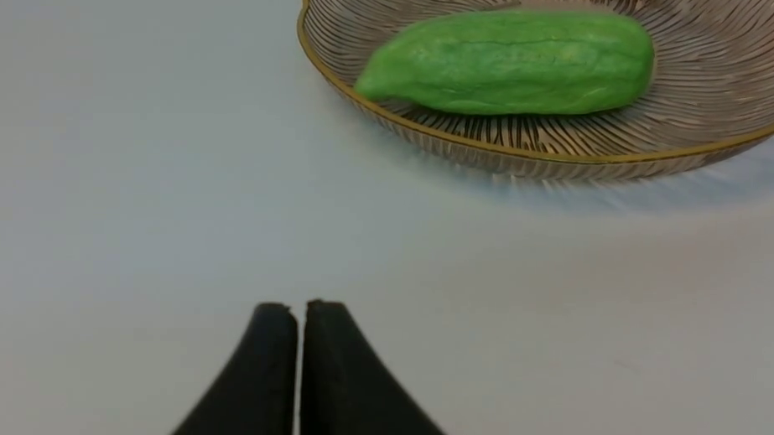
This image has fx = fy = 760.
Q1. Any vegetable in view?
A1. Yes.

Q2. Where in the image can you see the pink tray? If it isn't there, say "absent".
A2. absent

